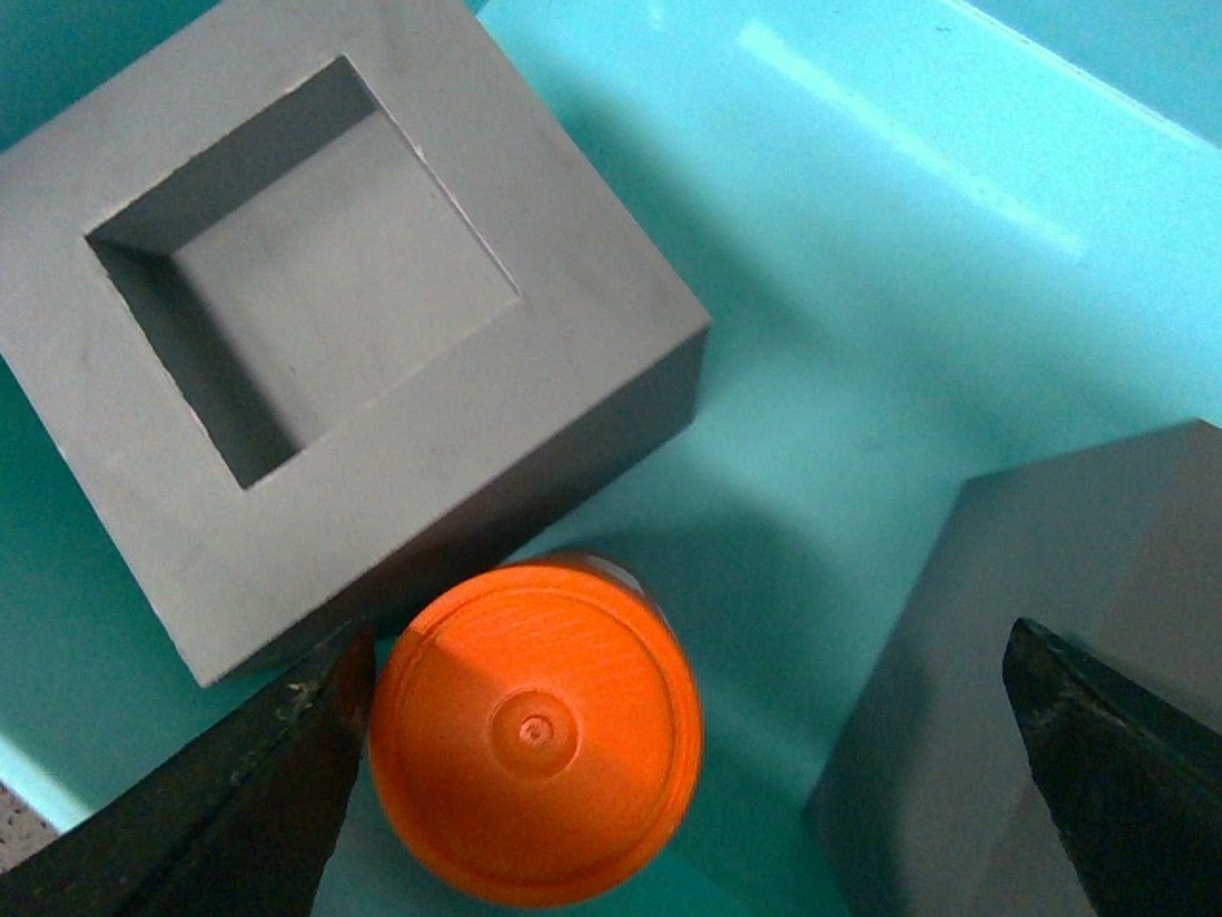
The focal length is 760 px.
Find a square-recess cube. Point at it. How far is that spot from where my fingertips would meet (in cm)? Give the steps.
Where the fingertips would meet: pixel (671, 638), depth ≈ 10.0 cm
Square-recess cube: pixel (337, 323), depth ≈ 12.6 cm
Ahead = object depth - fingertip depth = 12.6 - 10.0 = 2.6 cm
Right of the fingertips ≈ -5.4 cm
Down from the fingertips ≈ -4.7 cm
Straight-line distance = sqrt(ahead^2 + right^2 + down^2) = sqrt(2.6^2 + (-5.4)^2 + (-4.7)^2) = 7.6 cm
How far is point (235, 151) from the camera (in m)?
0.12
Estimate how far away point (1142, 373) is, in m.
0.18
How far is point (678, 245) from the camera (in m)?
0.19
